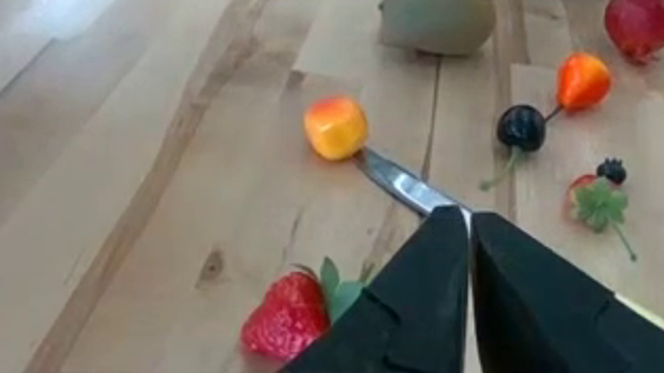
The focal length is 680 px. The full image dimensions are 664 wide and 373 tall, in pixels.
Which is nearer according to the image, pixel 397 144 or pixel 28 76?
pixel 397 144

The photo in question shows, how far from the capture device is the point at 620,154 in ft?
1.17

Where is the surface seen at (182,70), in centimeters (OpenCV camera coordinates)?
(-8.5, -6.7, 40.0)

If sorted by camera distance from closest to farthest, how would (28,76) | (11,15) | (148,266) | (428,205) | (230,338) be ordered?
(230,338) → (148,266) → (428,205) → (28,76) → (11,15)

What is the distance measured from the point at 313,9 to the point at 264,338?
0.28 metres

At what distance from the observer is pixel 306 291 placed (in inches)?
9.90

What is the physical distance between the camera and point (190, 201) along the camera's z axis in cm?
32.0

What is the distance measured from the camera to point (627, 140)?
14.46 inches

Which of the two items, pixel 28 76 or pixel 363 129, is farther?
pixel 28 76

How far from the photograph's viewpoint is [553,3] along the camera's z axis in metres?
0.49

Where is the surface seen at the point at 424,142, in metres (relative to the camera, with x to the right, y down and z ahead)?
(0.050, -0.024, 0.359)

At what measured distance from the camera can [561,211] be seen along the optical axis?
1.058 feet

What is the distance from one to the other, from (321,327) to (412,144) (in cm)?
14.0

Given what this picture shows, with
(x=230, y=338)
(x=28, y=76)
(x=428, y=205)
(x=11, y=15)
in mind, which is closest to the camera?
(x=230, y=338)

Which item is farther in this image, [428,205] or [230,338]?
[428,205]

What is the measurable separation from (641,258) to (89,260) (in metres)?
0.24

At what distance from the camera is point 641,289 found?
287 mm

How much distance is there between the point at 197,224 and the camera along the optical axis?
1.013 feet

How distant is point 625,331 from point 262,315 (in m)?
0.20

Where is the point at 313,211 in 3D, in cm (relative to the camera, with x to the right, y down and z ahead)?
(-0.8, 1.1, 31.8)

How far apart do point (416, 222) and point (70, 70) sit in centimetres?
21.7

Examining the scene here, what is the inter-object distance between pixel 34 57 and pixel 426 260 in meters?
0.37

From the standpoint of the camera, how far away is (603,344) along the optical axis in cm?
6.3
